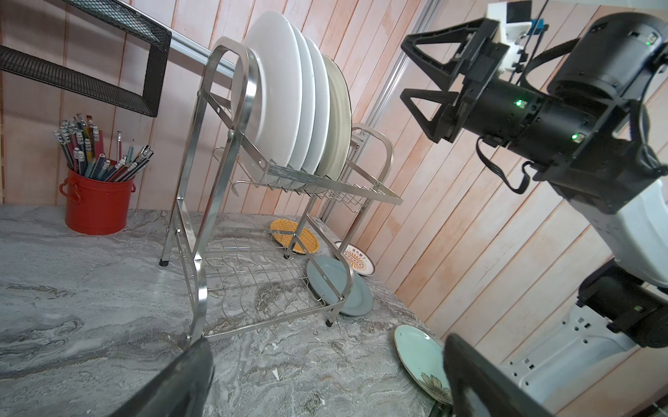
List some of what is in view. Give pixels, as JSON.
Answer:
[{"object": "grey-blue plate", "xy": [339, 285]}]

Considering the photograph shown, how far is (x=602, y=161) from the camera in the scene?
234 mm

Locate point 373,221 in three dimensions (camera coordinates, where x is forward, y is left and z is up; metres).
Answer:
(0.988, -0.197, -0.027)

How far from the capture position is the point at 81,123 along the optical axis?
401mm

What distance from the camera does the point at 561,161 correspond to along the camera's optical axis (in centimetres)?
24.3

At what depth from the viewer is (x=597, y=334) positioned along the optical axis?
362 millimetres

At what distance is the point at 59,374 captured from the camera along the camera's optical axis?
0.939 ft

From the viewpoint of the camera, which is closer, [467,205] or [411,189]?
[467,205]

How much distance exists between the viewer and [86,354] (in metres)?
0.31

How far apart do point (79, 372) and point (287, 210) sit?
2.345 feet

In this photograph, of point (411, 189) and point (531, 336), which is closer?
point (531, 336)

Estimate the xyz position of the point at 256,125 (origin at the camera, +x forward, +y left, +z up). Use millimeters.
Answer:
(276, 83, 98)

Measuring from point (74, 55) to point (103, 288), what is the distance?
15.35 inches

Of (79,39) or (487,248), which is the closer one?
(79,39)

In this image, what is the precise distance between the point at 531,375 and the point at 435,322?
429 mm

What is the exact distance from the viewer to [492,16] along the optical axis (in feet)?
0.88

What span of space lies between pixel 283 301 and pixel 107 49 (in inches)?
22.98

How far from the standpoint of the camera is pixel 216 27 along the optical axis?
0.53m
